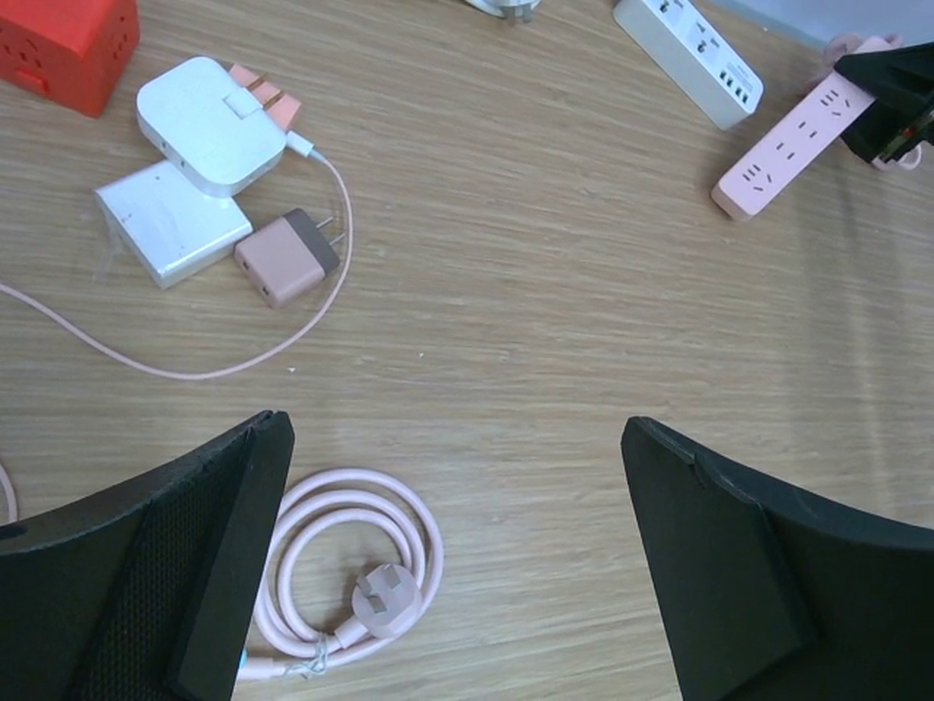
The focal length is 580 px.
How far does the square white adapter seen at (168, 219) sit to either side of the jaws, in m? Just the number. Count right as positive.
-0.150
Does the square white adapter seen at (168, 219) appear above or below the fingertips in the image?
above
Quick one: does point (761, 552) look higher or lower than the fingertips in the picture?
lower
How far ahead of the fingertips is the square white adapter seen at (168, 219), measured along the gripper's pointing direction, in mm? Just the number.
161
